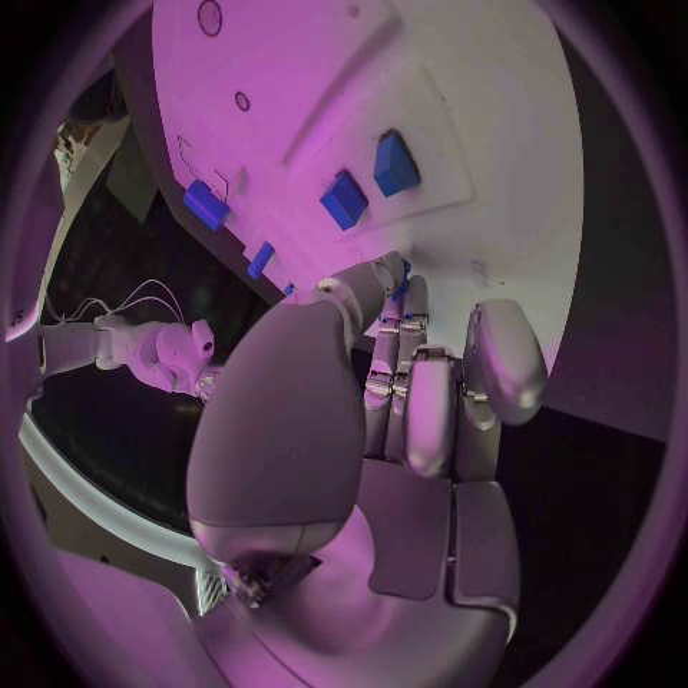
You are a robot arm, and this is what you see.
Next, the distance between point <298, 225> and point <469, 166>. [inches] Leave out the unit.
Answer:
6.0
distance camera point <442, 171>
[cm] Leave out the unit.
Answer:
6.6
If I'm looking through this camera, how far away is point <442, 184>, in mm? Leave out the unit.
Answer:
71
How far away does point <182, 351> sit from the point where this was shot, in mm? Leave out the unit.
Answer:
289
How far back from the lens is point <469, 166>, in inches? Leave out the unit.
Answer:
2.4
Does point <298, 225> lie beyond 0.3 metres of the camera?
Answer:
Nope
